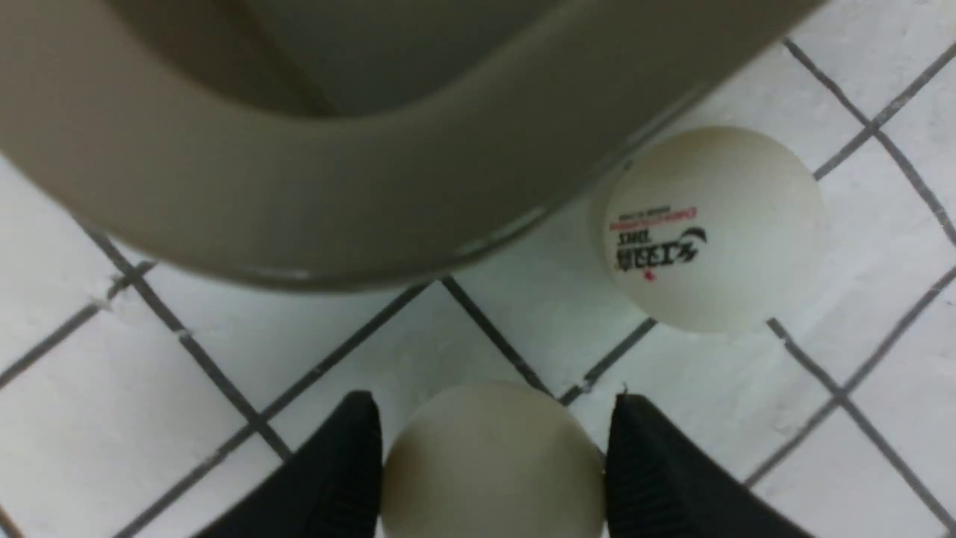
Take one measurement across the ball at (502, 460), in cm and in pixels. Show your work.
Physical size ≈ 3.6 cm
Opposite edges: (387, 460), (600, 460)
Size in the image = 600 − 387 = 213 px
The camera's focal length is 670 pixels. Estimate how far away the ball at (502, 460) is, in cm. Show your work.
Depth = focal length × physical size / size in the image = 670 × 3.6 / 213 = 11.3 cm
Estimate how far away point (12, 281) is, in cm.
13.6
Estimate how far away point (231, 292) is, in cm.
14.0
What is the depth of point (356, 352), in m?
0.141
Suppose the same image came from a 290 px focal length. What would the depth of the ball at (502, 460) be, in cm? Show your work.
Depth = focal length × physical size / size in the image = 290 × 3.6 / 213 = 4.9 cm
